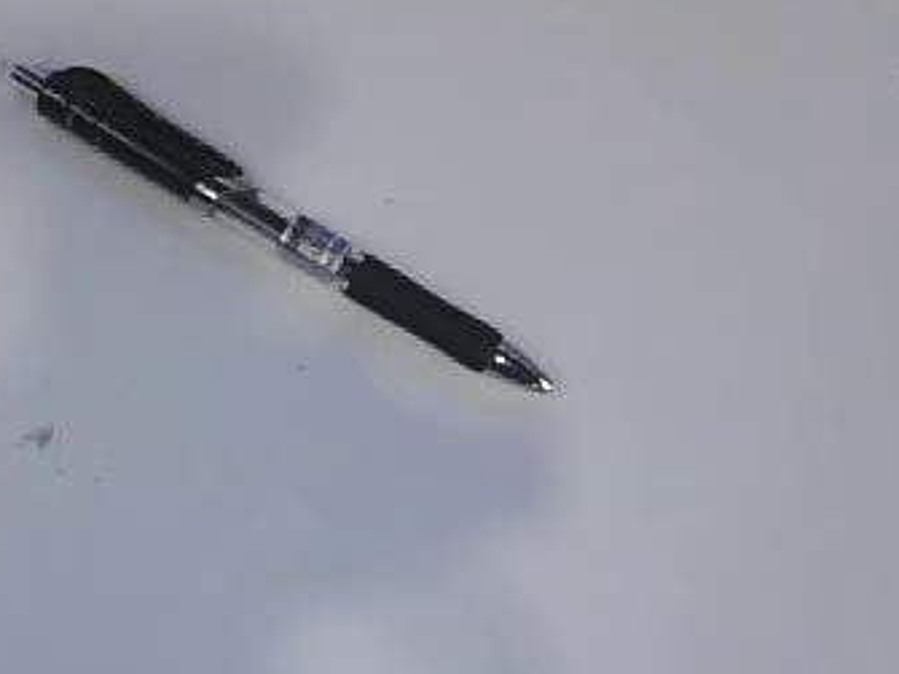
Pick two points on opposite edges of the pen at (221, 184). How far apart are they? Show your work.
True size: about 14.7 cm
Edges: (27, 68), (552, 383)
Size in the image = sqrt((552 - 27)^2 + (383 - 68)^2) = 612 px
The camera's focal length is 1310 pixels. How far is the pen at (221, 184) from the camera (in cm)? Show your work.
Depth = focal length * true size / size in the image = 1310 * 14.7 / 612 = 31.5 cm
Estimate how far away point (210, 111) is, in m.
0.321
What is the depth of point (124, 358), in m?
0.315
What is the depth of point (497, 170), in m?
0.324
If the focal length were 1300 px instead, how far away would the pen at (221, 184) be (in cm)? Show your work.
Depth = focal length * true size / size in the image = 1300 * 14.7 / 612 = 31.2 cm
